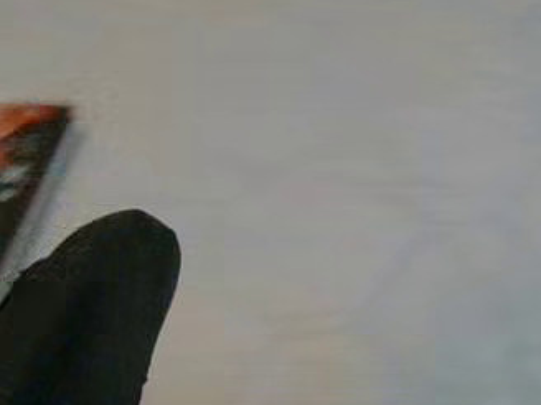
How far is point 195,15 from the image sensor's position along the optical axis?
59.4 cm

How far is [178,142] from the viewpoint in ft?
1.460

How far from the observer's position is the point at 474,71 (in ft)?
1.654

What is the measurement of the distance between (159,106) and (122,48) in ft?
0.320

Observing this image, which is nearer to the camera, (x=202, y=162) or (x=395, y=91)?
(x=202, y=162)

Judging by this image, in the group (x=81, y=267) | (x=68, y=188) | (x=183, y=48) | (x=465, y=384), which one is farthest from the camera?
(x=183, y=48)

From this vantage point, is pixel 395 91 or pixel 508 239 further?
pixel 395 91

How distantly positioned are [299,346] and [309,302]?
0.083 ft

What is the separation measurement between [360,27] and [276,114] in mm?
152

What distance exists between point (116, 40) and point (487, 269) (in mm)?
360

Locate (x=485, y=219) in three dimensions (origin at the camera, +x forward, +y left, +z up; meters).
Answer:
(0.378, -0.124, -0.010)

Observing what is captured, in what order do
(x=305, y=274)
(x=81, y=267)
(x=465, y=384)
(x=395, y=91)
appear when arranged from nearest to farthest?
(x=81, y=267) < (x=465, y=384) < (x=305, y=274) < (x=395, y=91)

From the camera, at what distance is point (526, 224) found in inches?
14.74

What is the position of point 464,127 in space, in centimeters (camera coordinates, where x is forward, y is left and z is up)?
(44.7, -13.1, 5.0)

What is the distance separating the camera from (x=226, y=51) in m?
0.540

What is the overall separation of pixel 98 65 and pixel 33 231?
0.188 metres

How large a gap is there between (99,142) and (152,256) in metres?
0.364

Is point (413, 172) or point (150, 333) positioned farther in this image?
point (413, 172)

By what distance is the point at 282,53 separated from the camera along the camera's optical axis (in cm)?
53.5

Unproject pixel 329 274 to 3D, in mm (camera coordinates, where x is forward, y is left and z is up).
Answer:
(352, -31, -38)

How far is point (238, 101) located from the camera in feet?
1.581

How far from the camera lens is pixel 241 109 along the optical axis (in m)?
0.474

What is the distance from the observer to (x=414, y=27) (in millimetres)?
564
